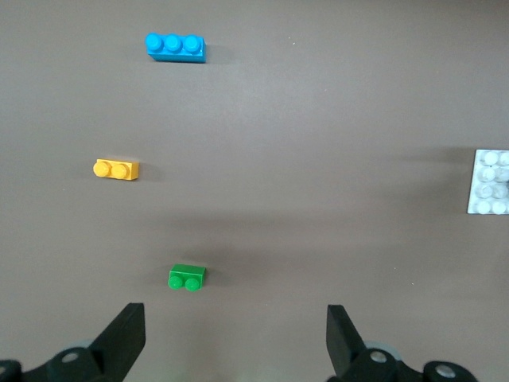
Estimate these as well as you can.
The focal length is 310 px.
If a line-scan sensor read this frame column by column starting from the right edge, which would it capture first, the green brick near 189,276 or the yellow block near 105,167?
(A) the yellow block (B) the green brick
(B)
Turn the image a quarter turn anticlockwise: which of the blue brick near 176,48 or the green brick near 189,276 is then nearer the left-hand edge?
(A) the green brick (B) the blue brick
(B)
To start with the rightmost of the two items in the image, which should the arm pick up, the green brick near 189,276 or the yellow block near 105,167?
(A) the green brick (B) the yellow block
(A)
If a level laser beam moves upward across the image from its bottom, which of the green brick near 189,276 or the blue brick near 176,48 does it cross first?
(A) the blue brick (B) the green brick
(B)
